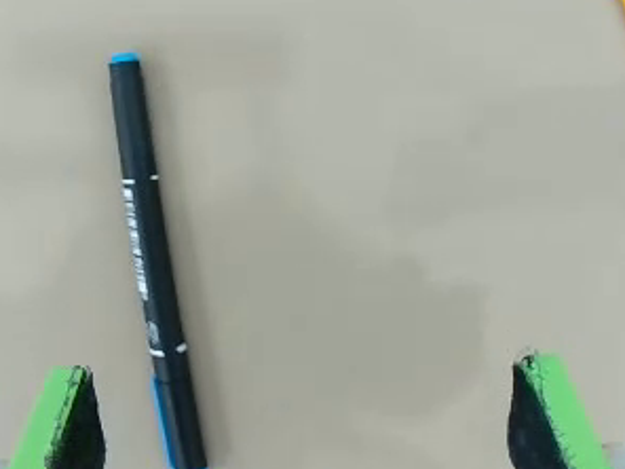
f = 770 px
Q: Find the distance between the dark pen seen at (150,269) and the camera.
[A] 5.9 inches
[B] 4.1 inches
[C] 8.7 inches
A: C
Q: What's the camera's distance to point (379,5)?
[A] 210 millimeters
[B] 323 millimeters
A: A
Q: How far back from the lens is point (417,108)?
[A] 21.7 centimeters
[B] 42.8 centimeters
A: A
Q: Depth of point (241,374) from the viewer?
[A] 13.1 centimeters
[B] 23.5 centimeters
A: B
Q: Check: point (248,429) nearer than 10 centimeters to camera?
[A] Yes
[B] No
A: B
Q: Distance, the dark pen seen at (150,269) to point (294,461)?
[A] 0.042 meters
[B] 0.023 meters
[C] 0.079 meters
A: C
